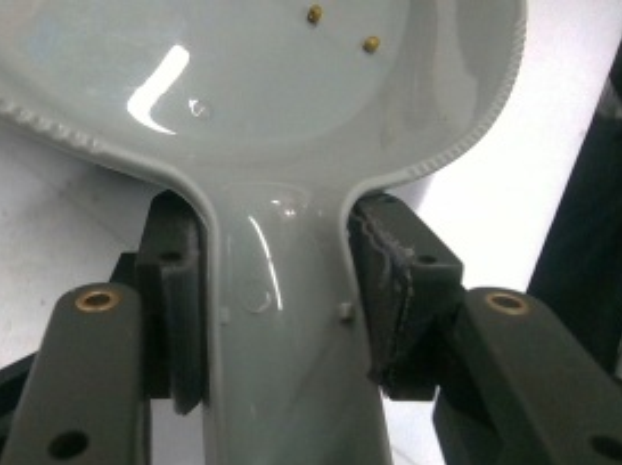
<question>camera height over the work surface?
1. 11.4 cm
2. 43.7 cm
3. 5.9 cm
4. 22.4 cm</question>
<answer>1</answer>
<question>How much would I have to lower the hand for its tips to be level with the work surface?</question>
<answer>1.9 cm</answer>
